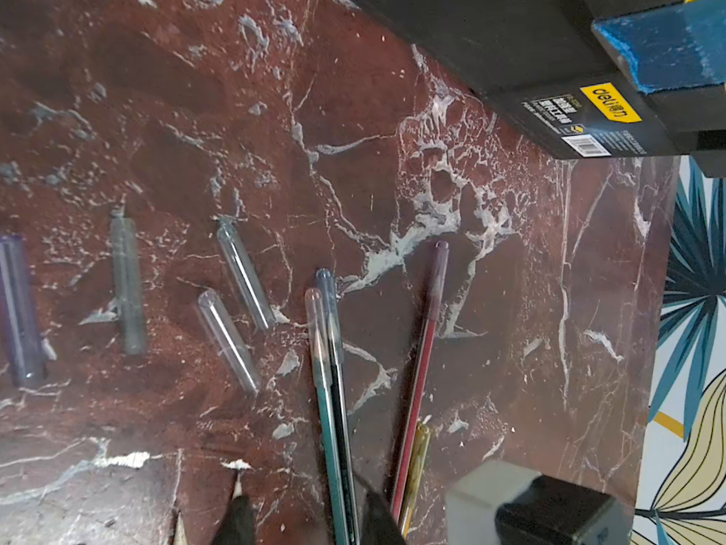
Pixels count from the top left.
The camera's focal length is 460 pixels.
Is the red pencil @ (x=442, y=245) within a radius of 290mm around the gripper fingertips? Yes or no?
Yes.
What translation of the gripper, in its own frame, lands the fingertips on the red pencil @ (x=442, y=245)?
Right by 88mm, down by 43mm, forward by 204mm.
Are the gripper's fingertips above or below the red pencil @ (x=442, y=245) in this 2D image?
Below.
